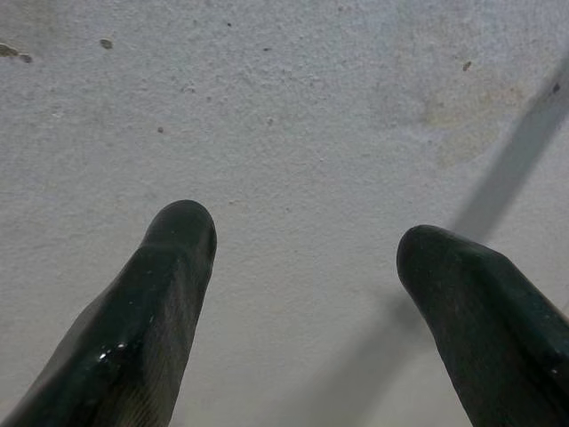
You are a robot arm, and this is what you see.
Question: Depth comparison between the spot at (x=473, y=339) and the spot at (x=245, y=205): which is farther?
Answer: spot at (x=245, y=205)

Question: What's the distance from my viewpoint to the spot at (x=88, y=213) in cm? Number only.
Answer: 15.5

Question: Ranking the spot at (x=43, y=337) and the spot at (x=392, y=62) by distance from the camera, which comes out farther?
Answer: spot at (x=43, y=337)

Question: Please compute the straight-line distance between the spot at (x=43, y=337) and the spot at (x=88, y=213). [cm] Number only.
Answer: 8.7

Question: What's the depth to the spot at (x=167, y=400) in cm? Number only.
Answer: 6.9

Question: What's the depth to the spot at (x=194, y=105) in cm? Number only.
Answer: 14.1

